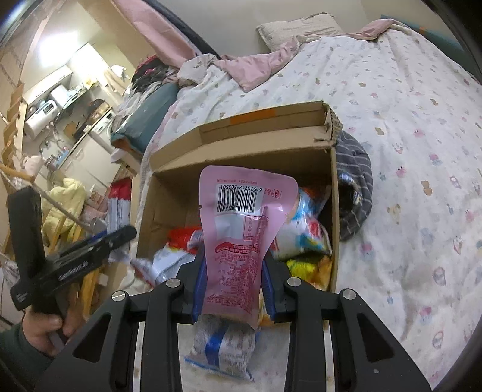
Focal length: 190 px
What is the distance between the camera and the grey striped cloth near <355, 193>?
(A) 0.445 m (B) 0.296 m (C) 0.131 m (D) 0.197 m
D

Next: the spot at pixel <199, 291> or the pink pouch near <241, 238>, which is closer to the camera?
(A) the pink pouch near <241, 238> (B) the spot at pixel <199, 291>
B

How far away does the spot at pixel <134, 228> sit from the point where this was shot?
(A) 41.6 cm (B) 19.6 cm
B

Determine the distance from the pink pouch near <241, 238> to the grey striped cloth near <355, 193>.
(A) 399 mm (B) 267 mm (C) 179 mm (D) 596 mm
C

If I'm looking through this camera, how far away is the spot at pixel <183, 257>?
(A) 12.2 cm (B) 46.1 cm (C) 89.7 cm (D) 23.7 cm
D

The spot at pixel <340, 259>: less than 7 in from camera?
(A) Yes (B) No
B

